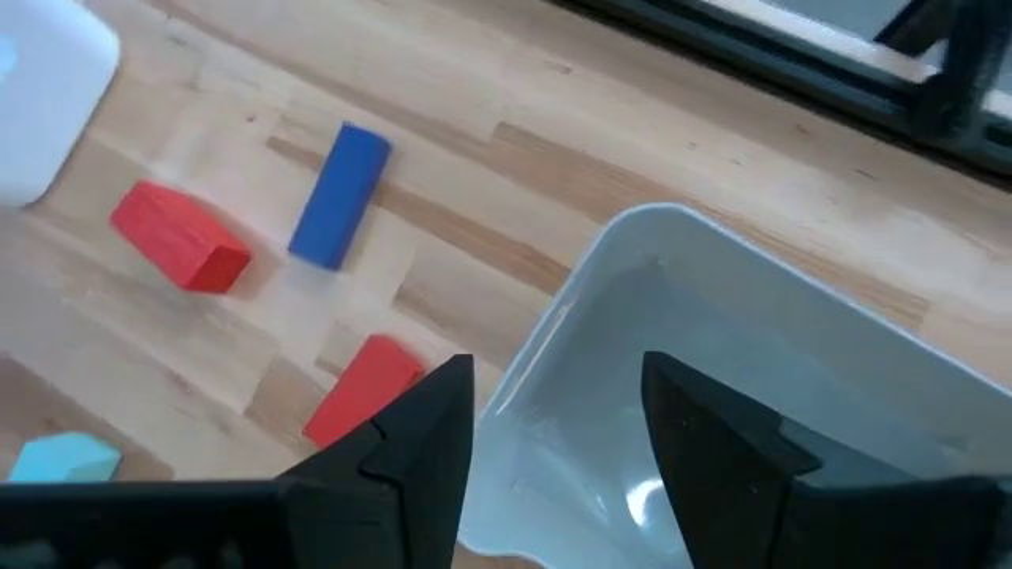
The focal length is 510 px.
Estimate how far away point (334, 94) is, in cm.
29.0
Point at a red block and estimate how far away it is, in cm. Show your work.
Pixel: (160, 218)
Endpoints: (156, 264), (205, 211)
Apparent span = √((205 − 156)² + (264 − 211)²) = 72 px
True span ≈ 3.9 cm
Distance = focal length × true span ÷ apparent span = 510 × 3.9 ÷ 72 = 27.6 cm
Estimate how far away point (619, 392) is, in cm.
25.2
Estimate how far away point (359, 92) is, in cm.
28.8
